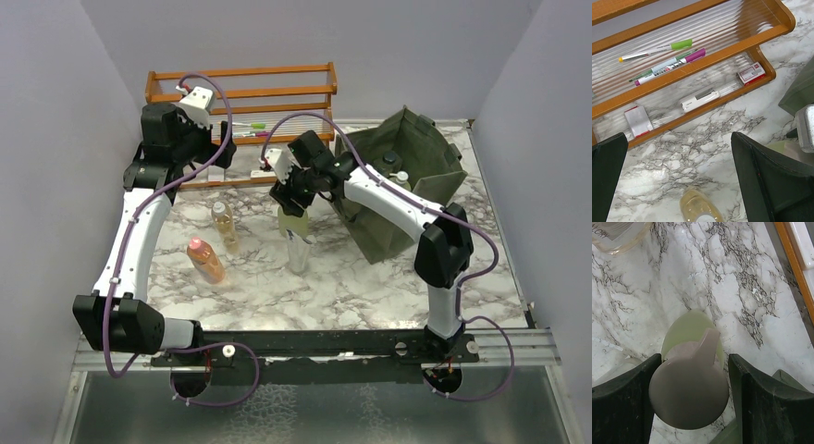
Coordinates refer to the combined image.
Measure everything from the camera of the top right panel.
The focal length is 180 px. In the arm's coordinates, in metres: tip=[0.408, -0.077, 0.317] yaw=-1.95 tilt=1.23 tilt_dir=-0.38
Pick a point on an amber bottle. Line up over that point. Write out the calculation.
Amber bottle: at (697, 208)
Where the gripper would land: (684, 165)
Gap right in the image ≈ 0.021 m
Gap up in the image ≈ -0.072 m
Image right, in the arm's axes = (cos(yaw), sin(yaw)) = (cos(-1.95), sin(-1.95)) = (-0.370, -0.929)
Image up, in the arm's axes = (-sin(yaw), cos(yaw)) = (0.929, -0.370)
Move = gap right × image right + gap up × image up = 0.021 × (-0.370, -0.929) + (-0.072) × (0.929, -0.370) = (-0.075, 0.007) m
New position = tip + move = (0.408, -0.077) + (-0.075, 0.007) = (0.333, -0.070) m
Length of the move = √((-0.075)² + 0.007²) = 0.075 m
Lined up before the move (within 0.02 m)? 0.075 ≥ 0.02, so no
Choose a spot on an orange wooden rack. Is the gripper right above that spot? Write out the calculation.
Orange wooden rack: at (676, 78)
Where the gripper would land: (684, 165)
Gap right in the image ≈ -0.010 m
Gap up in the image ≈ 0.135 m
Image right, in the arm's axes = (cos(yaw), sin(yaw)) = (cos(-1.95), sin(-1.95)) = (-0.370, -0.929)
Image up, in the arm's axes = (-sin(yaw), cos(yaw)) = (0.929, -0.370)
Move = gap right × image right + gap up × image up = -0.010 × (-0.370, -0.929) + 0.135 × (0.929, -0.370) = (0.129, -0.041) m
New position = tip + move = (0.408, -0.077) + (0.129, -0.041) = (0.537, -0.118) m
Length of the move = √(0.129² + (-0.041)²) = 0.135 m
Lined up (within 0.02 m)? 0.135 ≥ 0.02, so no
